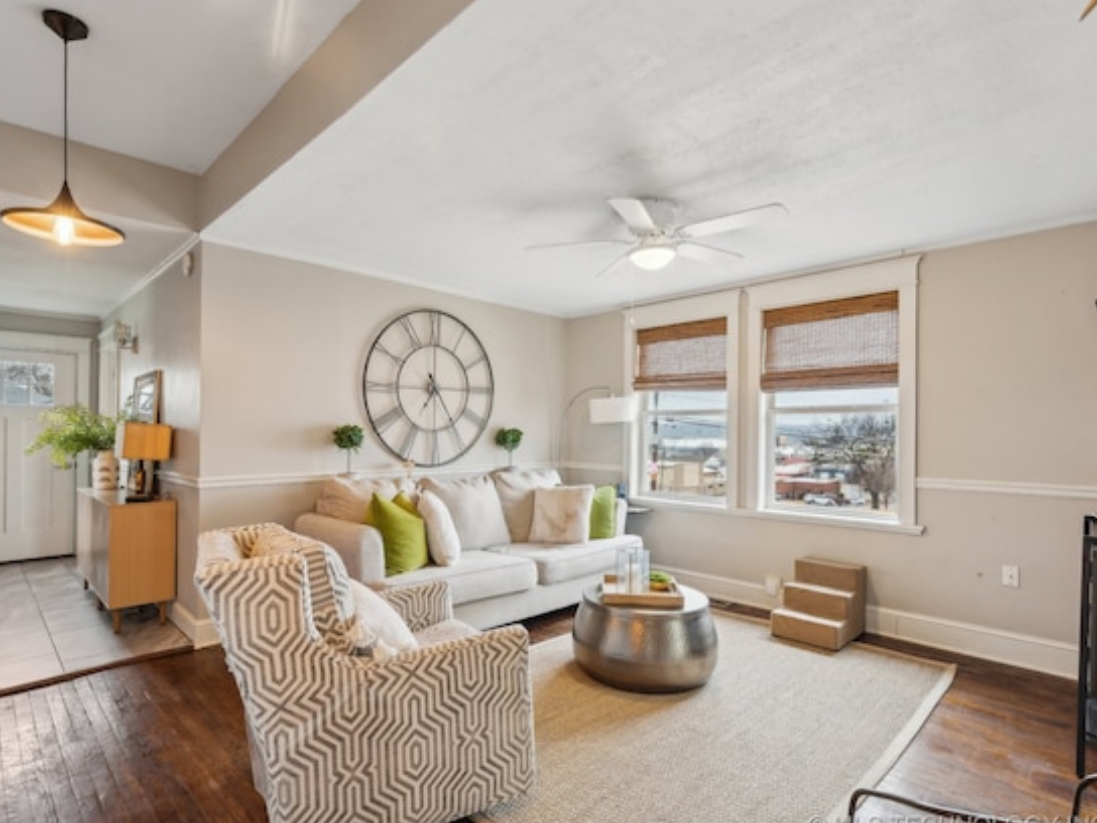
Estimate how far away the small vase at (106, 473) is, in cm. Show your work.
Endpoints: (105, 450), (105, 490)
Real size ~ 29.8 cm
Size in the image = 490 - 450 = 40 px
Focal length ~ 590 px
Distance from the camera = focal length * real size / size in the image = 590 * 29.8 / 40 = 439.6 cm
